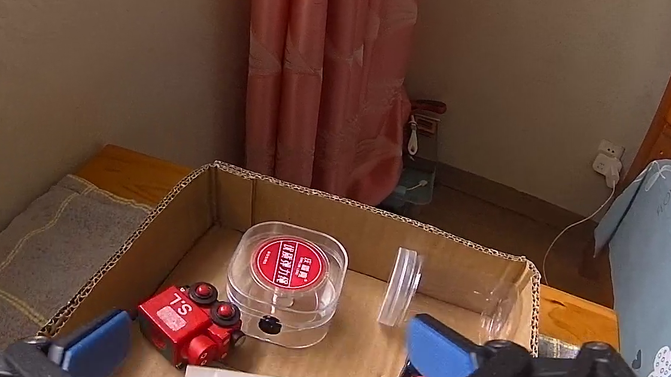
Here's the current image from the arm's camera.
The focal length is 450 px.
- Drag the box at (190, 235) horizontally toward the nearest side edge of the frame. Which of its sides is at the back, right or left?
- Right.
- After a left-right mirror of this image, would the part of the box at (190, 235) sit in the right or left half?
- Right.
